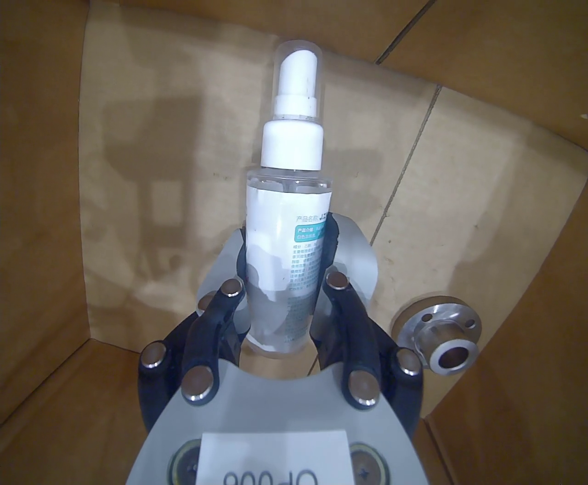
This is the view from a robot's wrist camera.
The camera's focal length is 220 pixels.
How far off is the round metal flange seen at (441,337) from whoever took this picture?

Measured from the camera, the round metal flange seen at (441,337) is 0.125 m away.

distance camera the spot at pixel (335,42)

From the lens, the spot at pixel (335,42) is about 0.090 m away.

I want to know how far the spot at pixel (258,59) is from the camera.

The depth of the spot at pixel (258,59) is 0.099 m.

Tell me the distance from the viewpoint to the spot at pixel (491,238).

The distance between the lens and the spot at pixel (491,238) is 0.120 m.

In this image, which is closer: the spot at pixel (108,302) or the spot at pixel (149,152)?

Of the two, the spot at pixel (108,302) and the spot at pixel (149,152), the one nearest the camera is the spot at pixel (149,152).

When you look at this photo, can you tell me which of the two, the spot at pixel (429,407) or the spot at pixel (231,294), is positioned farther away from the camera that took it?

Out of the spot at pixel (429,407) and the spot at pixel (231,294), the one further from the camera is the spot at pixel (429,407).

Say how far the spot at pixel (335,42) is from the round metal flange seen at (441,337).

The 3D distance between the spot at pixel (335,42) and the round metal flange seen at (441,337) comes to 0.164 m.

